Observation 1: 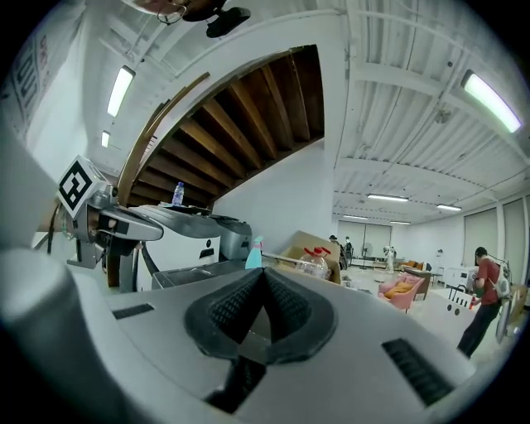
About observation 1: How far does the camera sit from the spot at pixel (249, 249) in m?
1.48 metres
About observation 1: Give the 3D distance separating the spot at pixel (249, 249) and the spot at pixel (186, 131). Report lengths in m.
1.40 metres
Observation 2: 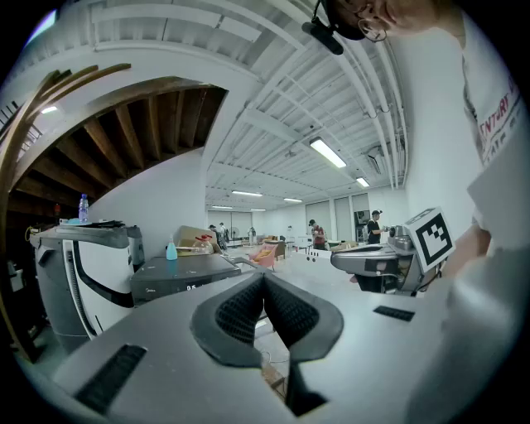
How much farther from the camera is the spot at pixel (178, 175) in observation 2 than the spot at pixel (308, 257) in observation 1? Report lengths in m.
0.84 metres
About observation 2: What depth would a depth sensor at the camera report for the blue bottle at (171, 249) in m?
0.80 metres
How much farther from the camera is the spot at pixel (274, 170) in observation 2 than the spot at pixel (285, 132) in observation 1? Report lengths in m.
1.97 metres
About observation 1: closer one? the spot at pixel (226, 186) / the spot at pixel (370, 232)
the spot at pixel (226, 186)
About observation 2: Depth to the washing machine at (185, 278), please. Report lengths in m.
0.50 metres
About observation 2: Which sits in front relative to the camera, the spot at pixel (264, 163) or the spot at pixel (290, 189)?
the spot at pixel (264, 163)
